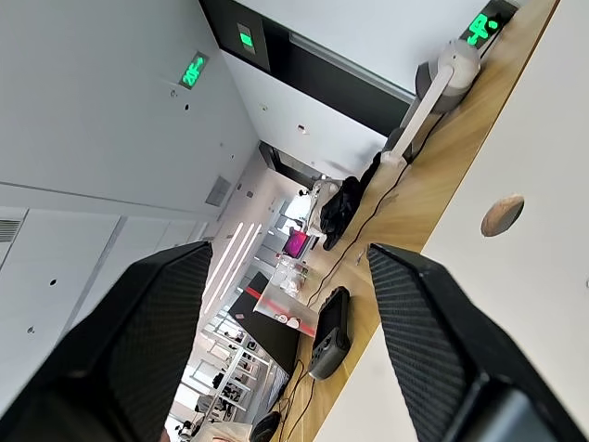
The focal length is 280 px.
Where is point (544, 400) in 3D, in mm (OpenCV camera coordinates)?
(38, 28, 41)

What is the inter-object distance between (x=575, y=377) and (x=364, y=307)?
35.7 centimetres

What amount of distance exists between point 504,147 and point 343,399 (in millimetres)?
383

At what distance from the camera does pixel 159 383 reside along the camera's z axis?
0.066 meters

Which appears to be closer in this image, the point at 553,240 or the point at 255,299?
the point at 553,240

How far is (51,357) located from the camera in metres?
0.048

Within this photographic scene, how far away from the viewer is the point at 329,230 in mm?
1337

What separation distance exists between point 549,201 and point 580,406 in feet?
0.520

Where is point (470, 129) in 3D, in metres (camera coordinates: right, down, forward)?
(0.293, -0.151, 0.475)

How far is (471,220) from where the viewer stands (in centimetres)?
32.0

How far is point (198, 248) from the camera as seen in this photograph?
0.091 metres

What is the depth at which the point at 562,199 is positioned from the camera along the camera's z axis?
0.711 ft

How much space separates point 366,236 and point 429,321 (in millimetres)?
691

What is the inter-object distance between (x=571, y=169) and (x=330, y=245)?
1.026m

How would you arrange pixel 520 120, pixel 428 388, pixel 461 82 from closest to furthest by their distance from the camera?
pixel 428 388
pixel 520 120
pixel 461 82

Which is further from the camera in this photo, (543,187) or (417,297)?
(543,187)

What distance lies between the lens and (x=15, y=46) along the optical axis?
1.387m

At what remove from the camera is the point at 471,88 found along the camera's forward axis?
57.0cm

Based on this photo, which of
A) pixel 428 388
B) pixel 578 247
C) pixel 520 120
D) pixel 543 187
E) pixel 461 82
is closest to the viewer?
pixel 428 388

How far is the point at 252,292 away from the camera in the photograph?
0.717 metres

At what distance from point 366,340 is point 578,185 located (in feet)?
1.006

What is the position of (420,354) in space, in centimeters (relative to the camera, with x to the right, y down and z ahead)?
(3.1, 3.2, 6.6)

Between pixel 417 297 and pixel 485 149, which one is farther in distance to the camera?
pixel 485 149
